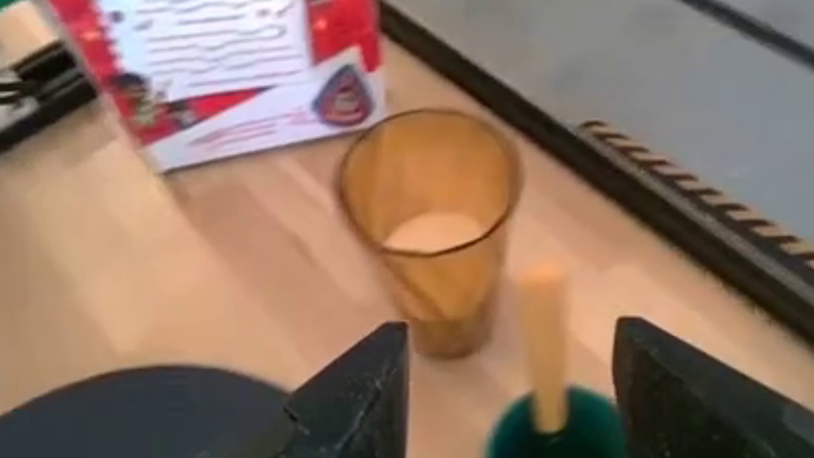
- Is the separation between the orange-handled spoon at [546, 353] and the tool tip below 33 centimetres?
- yep
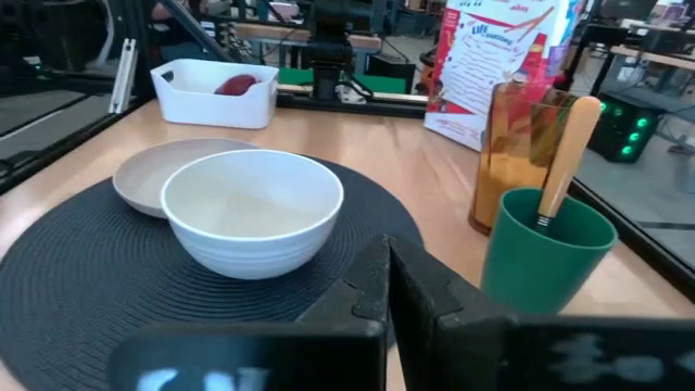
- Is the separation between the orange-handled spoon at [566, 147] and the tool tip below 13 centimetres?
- nope
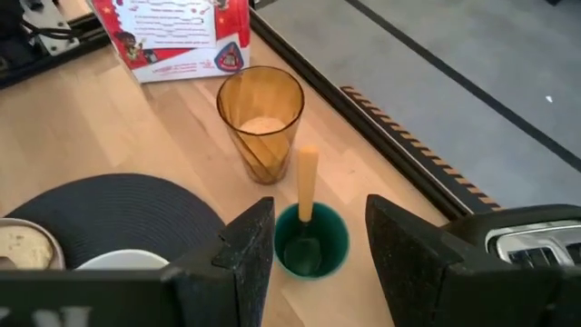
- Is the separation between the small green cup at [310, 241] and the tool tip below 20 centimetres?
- nope
